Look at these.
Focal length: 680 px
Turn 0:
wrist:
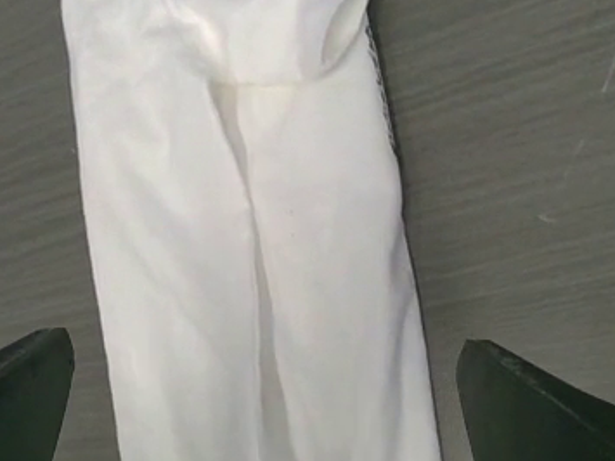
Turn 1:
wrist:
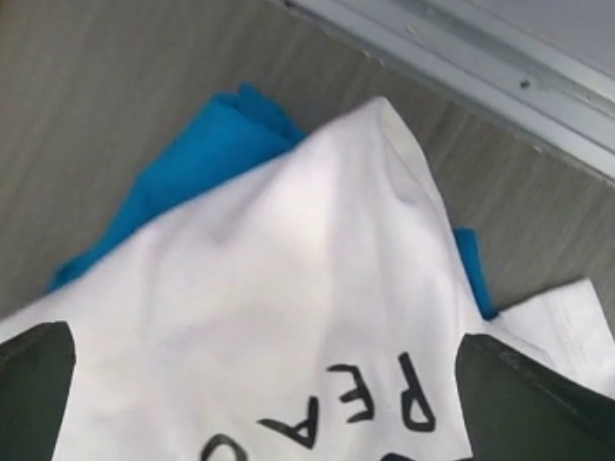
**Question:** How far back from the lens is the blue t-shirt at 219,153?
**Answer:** roughly 11.2 inches

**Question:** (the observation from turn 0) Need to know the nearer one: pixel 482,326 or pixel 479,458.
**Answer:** pixel 479,458

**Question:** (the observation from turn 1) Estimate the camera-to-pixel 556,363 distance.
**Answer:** roughly 12.1 inches

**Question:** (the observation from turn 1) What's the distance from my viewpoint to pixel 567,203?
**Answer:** roughly 12.3 inches

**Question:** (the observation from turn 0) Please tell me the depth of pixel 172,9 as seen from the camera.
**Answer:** roughly 17.2 inches

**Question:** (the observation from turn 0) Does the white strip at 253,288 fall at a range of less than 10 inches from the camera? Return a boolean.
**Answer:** false

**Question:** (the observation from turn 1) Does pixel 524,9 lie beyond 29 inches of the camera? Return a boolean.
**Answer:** false

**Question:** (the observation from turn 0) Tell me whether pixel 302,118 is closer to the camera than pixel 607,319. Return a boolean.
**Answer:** false

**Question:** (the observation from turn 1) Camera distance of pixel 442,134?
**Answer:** roughly 12.7 inches

